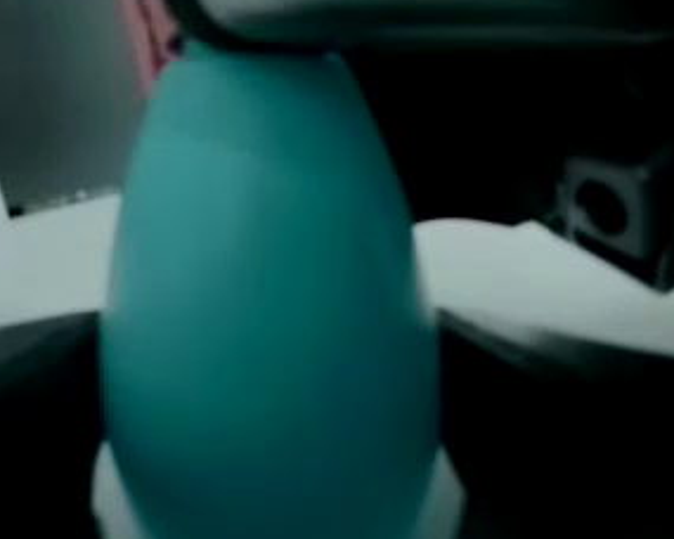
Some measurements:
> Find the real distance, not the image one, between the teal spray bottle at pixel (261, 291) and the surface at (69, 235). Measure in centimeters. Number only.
30.5
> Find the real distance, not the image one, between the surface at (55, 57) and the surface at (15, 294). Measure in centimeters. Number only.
24.3
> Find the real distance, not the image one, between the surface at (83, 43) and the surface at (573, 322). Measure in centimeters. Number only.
46.5
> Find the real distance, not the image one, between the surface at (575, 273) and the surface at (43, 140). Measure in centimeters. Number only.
46.8
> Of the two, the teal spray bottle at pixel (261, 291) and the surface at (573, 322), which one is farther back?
surface at (573, 322)
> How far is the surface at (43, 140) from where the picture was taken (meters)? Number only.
0.266
